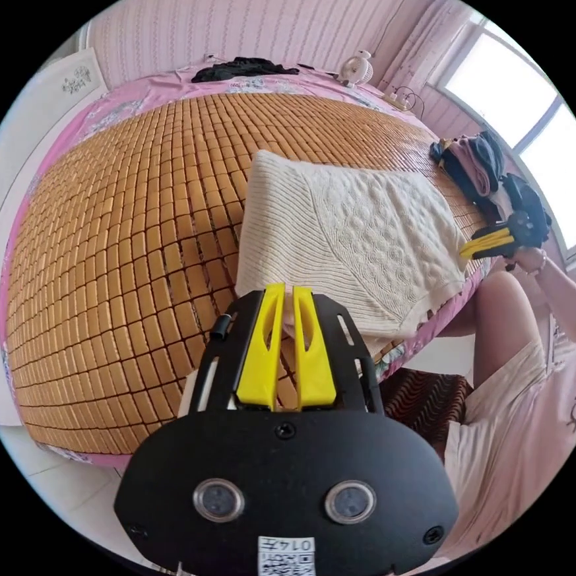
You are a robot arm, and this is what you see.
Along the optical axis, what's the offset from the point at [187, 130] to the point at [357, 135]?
roughly 14.7 centimeters
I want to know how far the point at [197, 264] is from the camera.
roughly 25.6 centimeters
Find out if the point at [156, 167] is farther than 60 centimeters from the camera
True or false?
false
